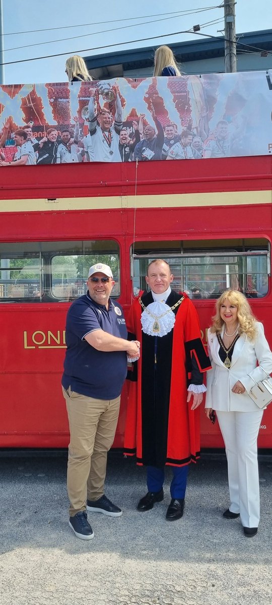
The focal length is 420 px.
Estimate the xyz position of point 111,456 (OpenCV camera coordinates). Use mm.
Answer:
(-237, 1492, 4094)

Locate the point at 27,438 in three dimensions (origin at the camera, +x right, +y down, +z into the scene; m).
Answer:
(-0.92, 1.15, 3.58)

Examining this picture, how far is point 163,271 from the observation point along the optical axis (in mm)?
3016

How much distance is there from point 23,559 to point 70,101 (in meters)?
3.32

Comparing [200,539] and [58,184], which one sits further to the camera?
[58,184]

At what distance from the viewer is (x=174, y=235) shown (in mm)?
3367

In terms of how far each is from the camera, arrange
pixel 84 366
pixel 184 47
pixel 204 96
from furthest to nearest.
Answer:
pixel 184 47 > pixel 204 96 > pixel 84 366

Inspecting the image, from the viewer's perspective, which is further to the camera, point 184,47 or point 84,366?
point 184,47

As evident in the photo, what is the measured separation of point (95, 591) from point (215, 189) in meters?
2.84

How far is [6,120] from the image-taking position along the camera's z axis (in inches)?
135

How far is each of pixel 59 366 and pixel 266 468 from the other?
210cm

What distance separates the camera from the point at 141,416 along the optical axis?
316cm

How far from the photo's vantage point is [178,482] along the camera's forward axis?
314cm

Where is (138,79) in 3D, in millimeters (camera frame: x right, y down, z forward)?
(18, -1776, 3373)

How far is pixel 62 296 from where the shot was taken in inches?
138

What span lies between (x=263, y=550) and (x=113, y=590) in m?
1.00

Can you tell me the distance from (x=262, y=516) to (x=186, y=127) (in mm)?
3003

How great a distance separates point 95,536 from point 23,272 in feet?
6.80

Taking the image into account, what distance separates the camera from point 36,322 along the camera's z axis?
3.49 metres

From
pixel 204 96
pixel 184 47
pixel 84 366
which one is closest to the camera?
pixel 84 366

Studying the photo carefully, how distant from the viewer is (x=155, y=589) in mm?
2385

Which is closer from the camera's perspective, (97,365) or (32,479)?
(97,365)

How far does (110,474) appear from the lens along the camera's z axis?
385 centimetres
